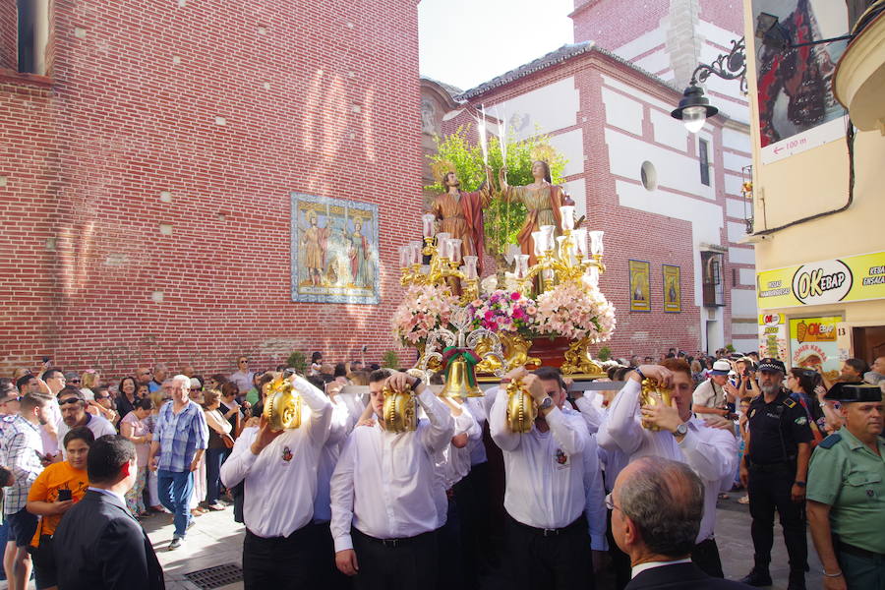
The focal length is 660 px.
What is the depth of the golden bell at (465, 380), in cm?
444.9
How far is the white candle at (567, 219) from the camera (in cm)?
641.4
